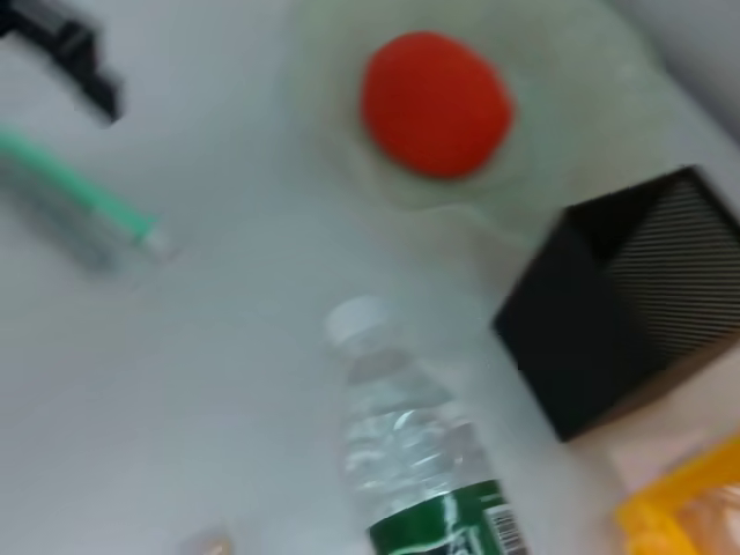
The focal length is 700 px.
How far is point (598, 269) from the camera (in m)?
0.272
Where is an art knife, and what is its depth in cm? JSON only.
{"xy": [81, 197], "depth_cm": 36.7}
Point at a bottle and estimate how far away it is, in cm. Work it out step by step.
Position in the image: (416, 464)
Edges: (344, 464), (464, 417)
Size in pixels = √((464 - 344)² + (464 - 417)²) = 129 px
True size ≈ 6.2 cm
Depth = focal length · true size / size in pixels = 700 · 6.2 / 129 = 33.6 cm
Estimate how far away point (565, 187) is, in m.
0.418
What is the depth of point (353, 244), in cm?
38.0
